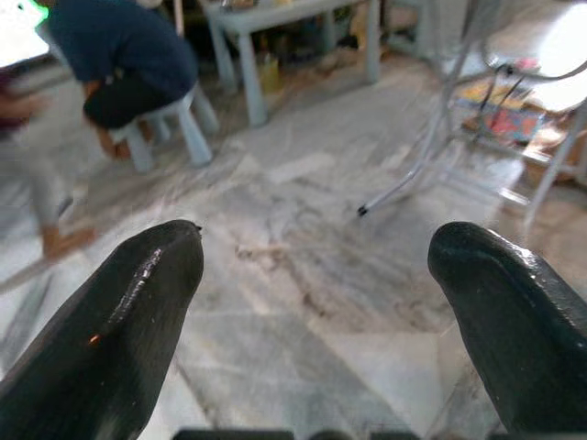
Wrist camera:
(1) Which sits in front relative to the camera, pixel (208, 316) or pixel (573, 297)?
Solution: pixel (573, 297)
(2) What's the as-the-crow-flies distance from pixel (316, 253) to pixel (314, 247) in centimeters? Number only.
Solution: 2.8
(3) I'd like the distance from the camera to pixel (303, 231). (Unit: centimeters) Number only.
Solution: 120.7
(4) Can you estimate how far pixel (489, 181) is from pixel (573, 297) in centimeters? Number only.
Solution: 135.4
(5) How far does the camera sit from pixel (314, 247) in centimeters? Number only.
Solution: 115.3
